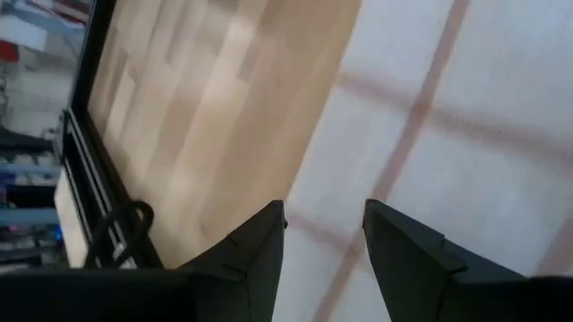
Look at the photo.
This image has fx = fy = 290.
<question>Compute the depth of the spot at pixel (307, 273) in camera coordinates.
A: 1.18 metres
B: 0.29 metres
C: 0.15 metres
D: 0.59 metres</question>
<answer>C</answer>
<question>Between the spot at pixel (353, 294) and the spot at pixel (395, 217), which is nearer the lens?
A: the spot at pixel (395, 217)
B: the spot at pixel (353, 294)</question>
<answer>A</answer>
<question>distance from the spot at pixel (277, 221) to the spot at pixel (395, 217)?
A: 0.04 metres
B: 0.02 metres</question>
<answer>A</answer>
